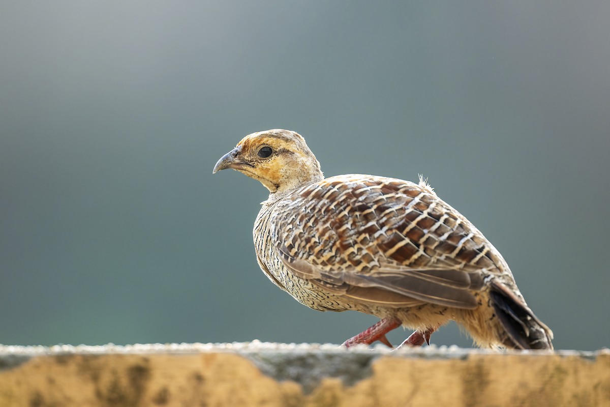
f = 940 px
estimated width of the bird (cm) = 13
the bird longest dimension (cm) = 27
